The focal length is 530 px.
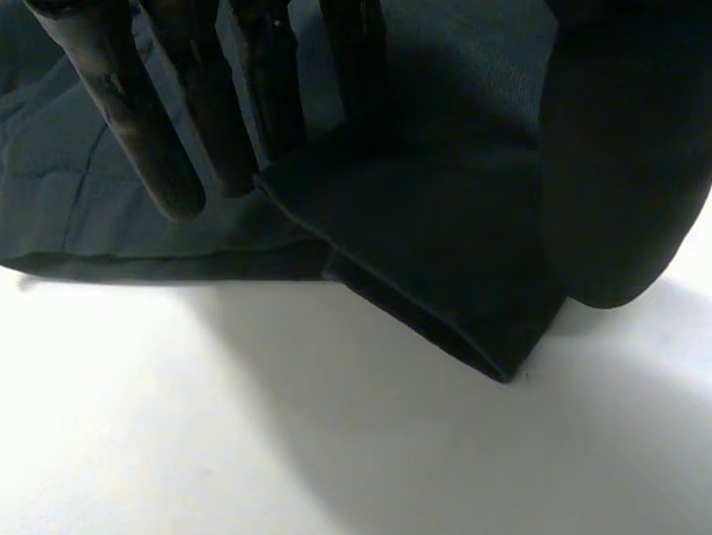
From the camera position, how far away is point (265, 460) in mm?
141

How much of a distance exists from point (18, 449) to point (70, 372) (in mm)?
29

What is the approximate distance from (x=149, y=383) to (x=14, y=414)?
0.057 m

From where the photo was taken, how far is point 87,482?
155mm

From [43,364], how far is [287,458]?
113mm

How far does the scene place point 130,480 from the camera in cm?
15.0

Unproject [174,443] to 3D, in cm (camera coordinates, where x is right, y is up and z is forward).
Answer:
(-5.2, -5.1, 15.1)

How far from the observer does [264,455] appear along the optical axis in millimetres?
142

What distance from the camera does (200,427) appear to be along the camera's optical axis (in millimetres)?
155

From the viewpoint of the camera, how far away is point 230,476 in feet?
0.458

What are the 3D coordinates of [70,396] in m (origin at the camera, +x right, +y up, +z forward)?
(-0.097, -0.044, 0.179)

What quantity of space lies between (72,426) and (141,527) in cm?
5.1

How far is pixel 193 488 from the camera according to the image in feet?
0.460

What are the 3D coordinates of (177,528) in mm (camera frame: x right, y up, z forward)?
(-46, -67, 135)

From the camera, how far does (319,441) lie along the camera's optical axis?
0.141 metres

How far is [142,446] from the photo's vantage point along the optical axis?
15.6 centimetres
